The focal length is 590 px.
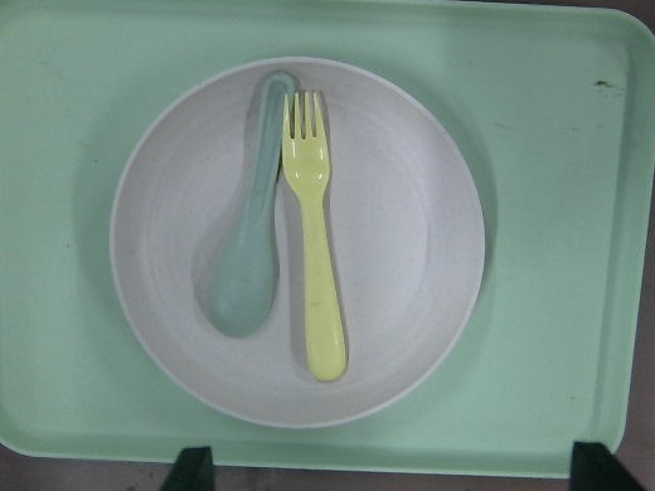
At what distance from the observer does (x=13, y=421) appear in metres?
0.349

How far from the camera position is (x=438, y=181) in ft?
1.050

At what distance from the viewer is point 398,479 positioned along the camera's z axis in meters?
0.357

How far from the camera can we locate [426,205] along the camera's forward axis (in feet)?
1.081

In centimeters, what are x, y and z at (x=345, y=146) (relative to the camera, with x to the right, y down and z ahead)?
(1.0, -5.5, 32.7)

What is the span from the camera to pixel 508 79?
0.325 meters

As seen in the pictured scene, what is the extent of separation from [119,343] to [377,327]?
0.151m

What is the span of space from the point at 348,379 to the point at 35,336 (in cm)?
18.4

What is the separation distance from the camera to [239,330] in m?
0.342

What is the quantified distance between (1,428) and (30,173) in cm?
15.0

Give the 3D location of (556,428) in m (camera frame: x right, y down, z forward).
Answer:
(0.138, 0.111, 0.349)

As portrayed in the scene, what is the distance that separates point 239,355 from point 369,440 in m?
0.093

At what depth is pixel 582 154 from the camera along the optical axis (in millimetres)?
329

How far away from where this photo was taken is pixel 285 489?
359mm

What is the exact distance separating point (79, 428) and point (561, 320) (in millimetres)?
292

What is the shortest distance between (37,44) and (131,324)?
0.533ft

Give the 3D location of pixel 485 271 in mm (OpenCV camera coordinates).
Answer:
(92, 15, 337)

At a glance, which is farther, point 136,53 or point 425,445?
point 425,445

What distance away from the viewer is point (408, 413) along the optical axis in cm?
34.9

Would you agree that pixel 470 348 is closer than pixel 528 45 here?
No

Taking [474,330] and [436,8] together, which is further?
[474,330]
